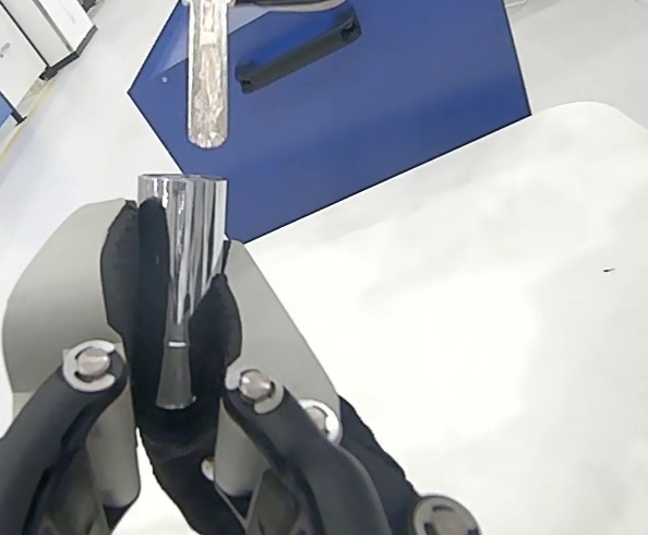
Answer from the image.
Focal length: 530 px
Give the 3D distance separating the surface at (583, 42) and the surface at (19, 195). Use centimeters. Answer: approx 316.8 centimeters
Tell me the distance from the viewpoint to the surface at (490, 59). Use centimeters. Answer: Roughly 61.3 centimeters from the viewpoint.
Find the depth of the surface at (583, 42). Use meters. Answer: Around 1.810 meters.
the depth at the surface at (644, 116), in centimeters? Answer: It's roughly 148.8 centimeters from the lens.
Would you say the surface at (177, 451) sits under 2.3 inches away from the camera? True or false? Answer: false
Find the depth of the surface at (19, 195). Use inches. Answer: That's 126.1 inches.
